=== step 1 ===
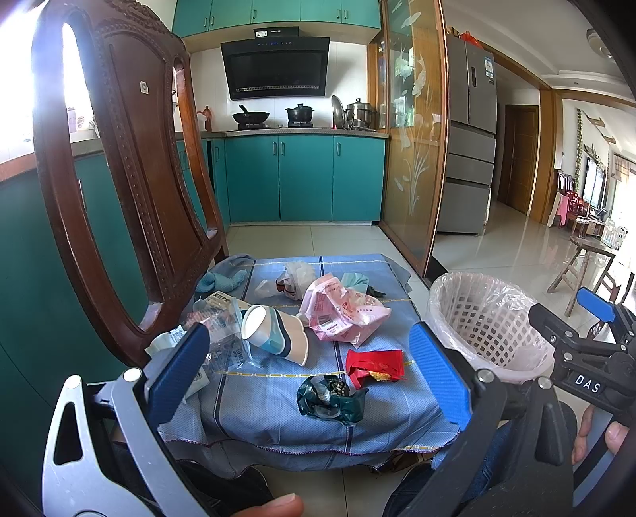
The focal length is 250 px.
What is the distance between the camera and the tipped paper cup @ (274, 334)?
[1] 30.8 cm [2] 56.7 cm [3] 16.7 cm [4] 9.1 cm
[1] 30.8 cm

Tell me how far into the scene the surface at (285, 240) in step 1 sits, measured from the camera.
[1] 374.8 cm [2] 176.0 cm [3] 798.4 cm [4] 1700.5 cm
[2] 176.0 cm

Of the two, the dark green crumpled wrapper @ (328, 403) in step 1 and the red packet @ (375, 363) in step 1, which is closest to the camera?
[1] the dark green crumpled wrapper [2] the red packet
[1] the dark green crumpled wrapper

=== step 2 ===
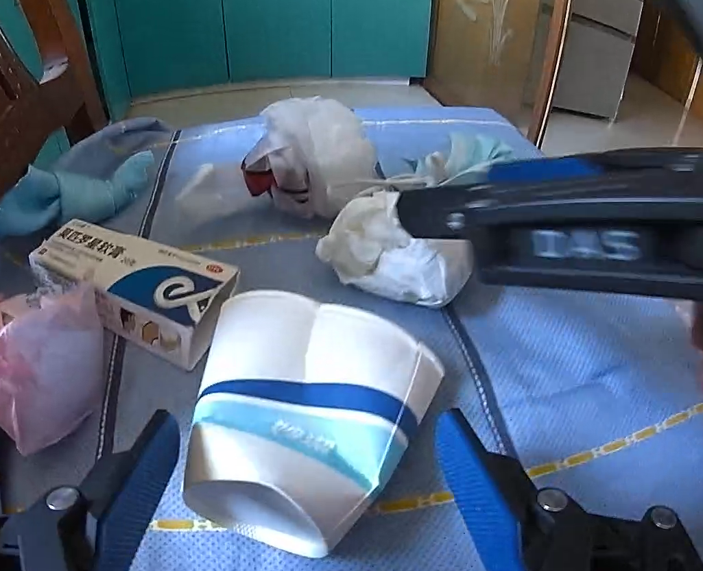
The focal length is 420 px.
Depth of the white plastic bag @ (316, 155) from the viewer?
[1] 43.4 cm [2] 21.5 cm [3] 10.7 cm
[2] 21.5 cm

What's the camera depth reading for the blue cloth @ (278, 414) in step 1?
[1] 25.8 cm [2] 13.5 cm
[1] 25.8 cm

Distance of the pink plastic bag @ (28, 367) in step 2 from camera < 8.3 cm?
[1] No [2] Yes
[1] No

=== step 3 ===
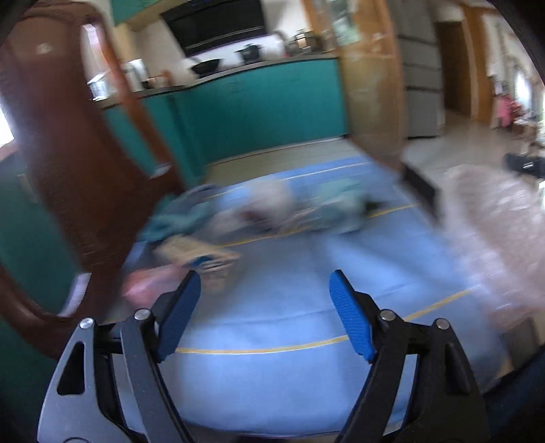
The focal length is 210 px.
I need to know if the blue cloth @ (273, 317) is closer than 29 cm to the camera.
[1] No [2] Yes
[2] Yes

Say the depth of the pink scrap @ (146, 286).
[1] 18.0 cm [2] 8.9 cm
[1] 18.0 cm

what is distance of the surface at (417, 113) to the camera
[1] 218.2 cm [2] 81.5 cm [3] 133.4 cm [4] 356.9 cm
[3] 133.4 cm

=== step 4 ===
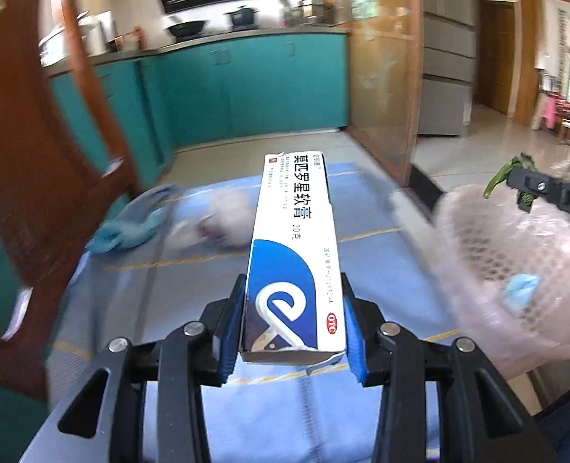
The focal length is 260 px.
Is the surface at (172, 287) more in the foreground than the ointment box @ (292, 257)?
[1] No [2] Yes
[1] No

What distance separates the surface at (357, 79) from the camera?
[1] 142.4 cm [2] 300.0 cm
[1] 142.4 cm

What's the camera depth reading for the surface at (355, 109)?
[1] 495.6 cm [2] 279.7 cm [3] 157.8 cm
[3] 157.8 cm

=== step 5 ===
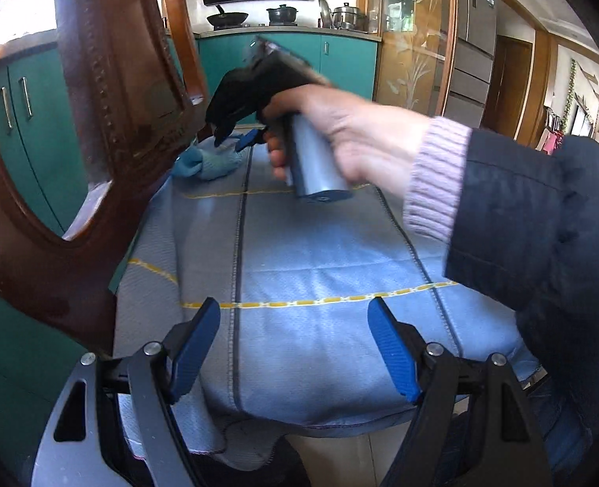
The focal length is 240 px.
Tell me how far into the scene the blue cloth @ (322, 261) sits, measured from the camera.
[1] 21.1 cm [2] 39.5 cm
[1] 21.1 cm

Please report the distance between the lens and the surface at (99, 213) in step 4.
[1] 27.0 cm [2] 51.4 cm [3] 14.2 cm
[1] 27.0 cm

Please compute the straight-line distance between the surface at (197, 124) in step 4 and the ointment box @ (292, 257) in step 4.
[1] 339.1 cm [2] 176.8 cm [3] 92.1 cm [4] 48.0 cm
[2] 176.8 cm

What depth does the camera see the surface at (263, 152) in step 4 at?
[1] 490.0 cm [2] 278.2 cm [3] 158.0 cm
[3] 158.0 cm

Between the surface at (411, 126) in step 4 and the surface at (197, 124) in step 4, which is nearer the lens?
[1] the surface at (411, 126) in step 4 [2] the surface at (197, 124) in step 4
[1] the surface at (411, 126) in step 4

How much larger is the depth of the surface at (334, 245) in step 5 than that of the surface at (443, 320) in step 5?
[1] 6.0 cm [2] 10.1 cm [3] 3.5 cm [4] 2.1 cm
[1] 6.0 cm

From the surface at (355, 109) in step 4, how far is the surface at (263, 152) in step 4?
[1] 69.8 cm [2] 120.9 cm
[1] 69.8 cm

